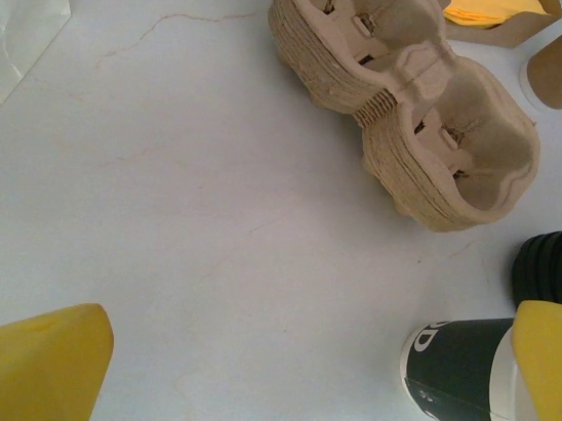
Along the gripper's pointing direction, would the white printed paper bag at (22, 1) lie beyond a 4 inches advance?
yes
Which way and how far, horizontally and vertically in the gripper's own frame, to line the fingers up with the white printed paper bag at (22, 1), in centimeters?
Shift 14.8 centimeters left and 6.3 centimeters up.
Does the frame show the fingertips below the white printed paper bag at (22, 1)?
Yes.
